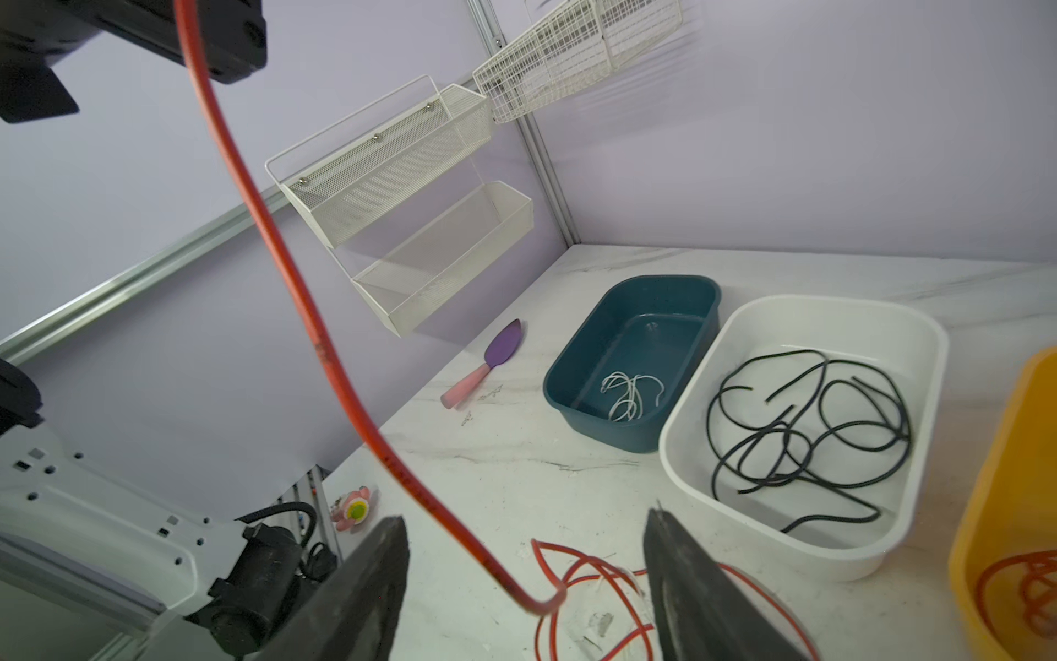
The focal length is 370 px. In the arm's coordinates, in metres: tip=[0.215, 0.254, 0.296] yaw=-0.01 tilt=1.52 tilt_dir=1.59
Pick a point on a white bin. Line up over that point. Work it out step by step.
White bin: pixel (882, 334)
Where the gripper would land: below the image
Gap right in the image ~ 0.267 m
Gap up in the image ~ 0.236 m
Image right, in the arm's axes = (cos(yaw), sin(yaw)) = (cos(-0.01), sin(-0.01)) = (1.000, -0.010)
Image up, in the arm's axes = (-sin(yaw), cos(yaw)) = (0.010, 1.000)
Move = gap right * image right + gap up * image up = 0.267 * (1.000, -0.010) + 0.236 * (0.010, 1.000) = (0.269, 0.233) m
New position = tip + move = (0.215, 0.254) + (0.269, 0.233) = (0.484, 0.487) m
Length of the move = sqrt(0.269**2 + 0.233**2) = 0.356 m
Already lined up (within 0.02 m)? 0.356 >= 0.02, so no
